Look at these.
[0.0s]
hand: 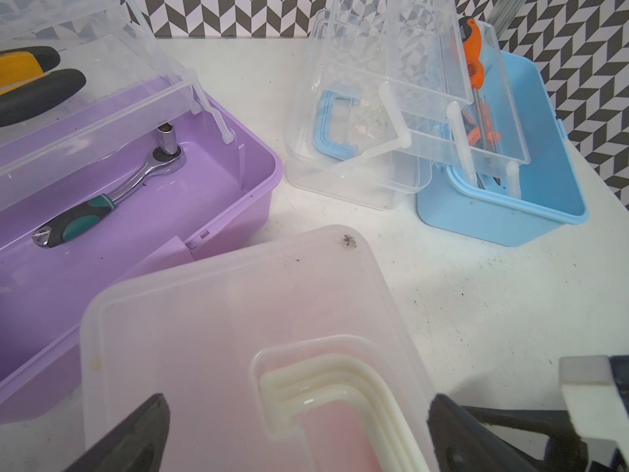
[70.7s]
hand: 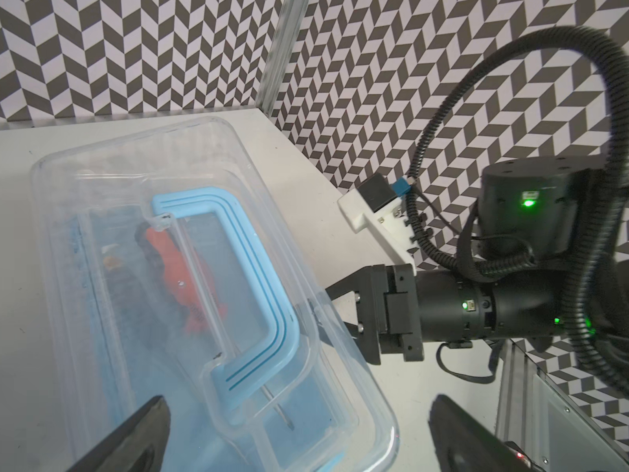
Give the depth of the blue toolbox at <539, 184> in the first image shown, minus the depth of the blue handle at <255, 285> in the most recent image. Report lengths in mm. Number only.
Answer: 159
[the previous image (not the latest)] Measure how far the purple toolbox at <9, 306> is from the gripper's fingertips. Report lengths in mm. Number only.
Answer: 257
